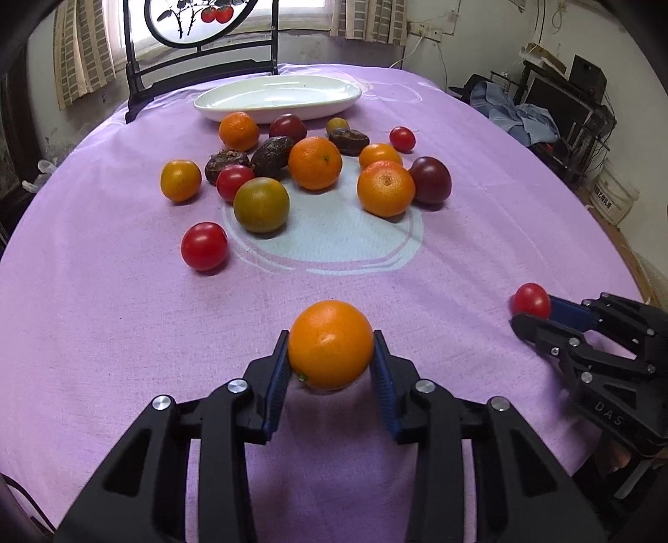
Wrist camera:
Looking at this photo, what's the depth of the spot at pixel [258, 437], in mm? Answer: 64 millimeters
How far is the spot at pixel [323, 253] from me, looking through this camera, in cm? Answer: 16.1 centimeters
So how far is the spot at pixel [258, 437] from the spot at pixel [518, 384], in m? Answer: 0.142 meters
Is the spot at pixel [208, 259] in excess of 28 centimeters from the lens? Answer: Nope
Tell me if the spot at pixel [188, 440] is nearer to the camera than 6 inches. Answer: Yep
